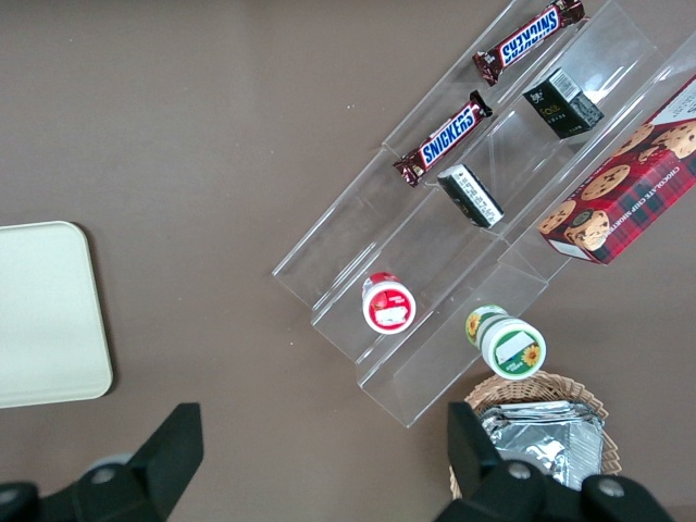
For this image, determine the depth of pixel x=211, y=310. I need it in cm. Depth: 60.4 centimetres.
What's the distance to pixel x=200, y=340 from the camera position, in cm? The camera is 61.0 centimetres from pixel x=200, y=340.
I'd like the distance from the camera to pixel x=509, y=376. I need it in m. I'd say 0.377 metres.
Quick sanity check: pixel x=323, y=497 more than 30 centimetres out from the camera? Yes
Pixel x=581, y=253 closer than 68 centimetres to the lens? Yes
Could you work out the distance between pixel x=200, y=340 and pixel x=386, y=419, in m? The distance is about 0.291 metres.
